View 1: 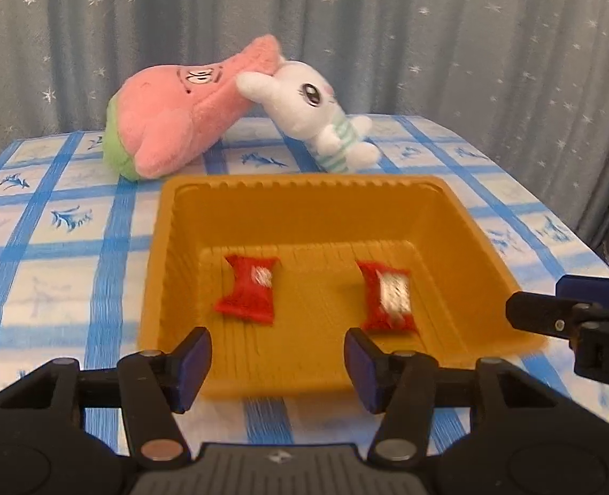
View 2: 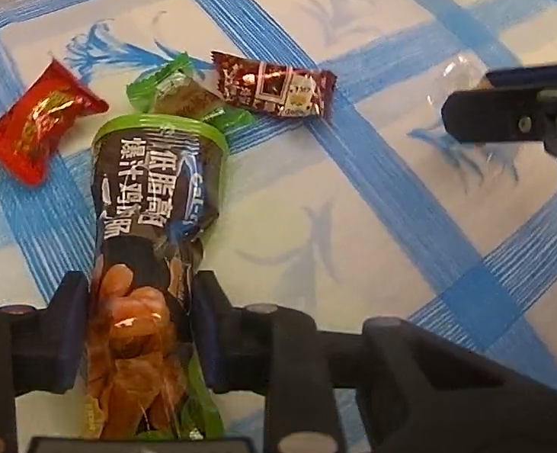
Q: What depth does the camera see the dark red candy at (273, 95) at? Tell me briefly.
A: Looks like 21.9 cm.
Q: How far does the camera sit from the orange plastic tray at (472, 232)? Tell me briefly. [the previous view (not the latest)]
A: Somewhere near 33.0 cm.
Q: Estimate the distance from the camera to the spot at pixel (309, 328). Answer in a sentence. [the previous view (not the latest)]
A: I'd say 31.6 cm.
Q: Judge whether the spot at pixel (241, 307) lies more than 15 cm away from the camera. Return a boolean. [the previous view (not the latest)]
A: True
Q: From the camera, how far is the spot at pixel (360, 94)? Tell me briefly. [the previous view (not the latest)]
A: Somewhere near 70.0 cm.
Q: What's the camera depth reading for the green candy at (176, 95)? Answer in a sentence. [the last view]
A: The camera is 20.8 cm from the green candy at (176, 95).
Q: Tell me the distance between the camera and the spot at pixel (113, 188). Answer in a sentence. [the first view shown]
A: I'd say 44.6 cm.
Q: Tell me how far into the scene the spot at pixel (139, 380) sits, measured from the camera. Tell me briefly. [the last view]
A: Roughly 13.4 cm.
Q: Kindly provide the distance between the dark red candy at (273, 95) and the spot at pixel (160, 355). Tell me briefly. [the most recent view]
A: approx 12.0 cm
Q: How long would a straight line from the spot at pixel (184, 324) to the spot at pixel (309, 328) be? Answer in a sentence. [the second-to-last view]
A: I'd say 9.9 cm.
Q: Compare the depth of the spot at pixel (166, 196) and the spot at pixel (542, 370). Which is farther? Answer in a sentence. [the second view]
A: That's the spot at pixel (542, 370).
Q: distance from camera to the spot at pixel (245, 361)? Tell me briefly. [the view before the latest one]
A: About 28.6 cm.
